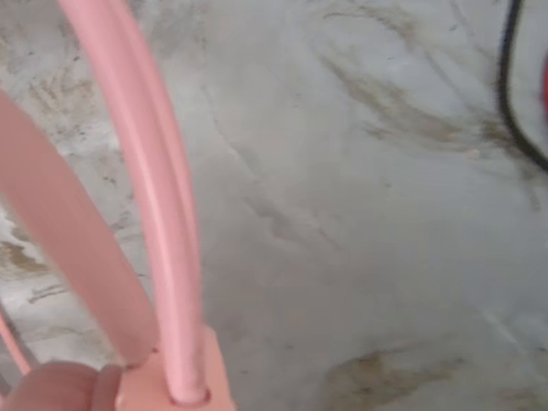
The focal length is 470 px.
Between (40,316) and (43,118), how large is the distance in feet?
0.316

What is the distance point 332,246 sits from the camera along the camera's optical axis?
226mm

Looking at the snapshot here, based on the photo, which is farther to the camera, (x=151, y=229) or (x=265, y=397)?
(x=265, y=397)

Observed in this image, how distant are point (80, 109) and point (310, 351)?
0.511 ft

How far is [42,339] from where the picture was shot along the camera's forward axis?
18.6 centimetres

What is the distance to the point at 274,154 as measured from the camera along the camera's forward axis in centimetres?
23.7

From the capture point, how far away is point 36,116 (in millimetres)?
222

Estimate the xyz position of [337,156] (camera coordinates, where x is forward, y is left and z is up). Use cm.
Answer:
(24.2, -2.6, 2.1)

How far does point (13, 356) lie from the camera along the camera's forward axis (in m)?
0.181

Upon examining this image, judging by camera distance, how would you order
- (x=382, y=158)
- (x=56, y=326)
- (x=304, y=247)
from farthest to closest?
(x=382, y=158)
(x=304, y=247)
(x=56, y=326)

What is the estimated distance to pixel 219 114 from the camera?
24.0cm

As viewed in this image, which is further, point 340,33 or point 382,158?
point 340,33

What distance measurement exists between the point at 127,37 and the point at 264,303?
0.541ft

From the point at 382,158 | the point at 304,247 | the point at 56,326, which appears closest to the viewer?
the point at 56,326

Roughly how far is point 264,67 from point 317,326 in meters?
0.124

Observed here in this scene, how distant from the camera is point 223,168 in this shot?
0.230 meters

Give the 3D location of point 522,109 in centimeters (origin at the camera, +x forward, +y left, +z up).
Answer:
(26.6, -10.9, 4.0)

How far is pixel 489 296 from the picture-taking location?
0.754 feet

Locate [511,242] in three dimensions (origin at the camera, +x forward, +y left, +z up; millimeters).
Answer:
(241, -98, -17)

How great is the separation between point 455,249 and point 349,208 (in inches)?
1.85

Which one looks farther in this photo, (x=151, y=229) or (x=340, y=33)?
(x=340, y=33)

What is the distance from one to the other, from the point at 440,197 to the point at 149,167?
0.666ft

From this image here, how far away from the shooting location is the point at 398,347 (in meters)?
0.215
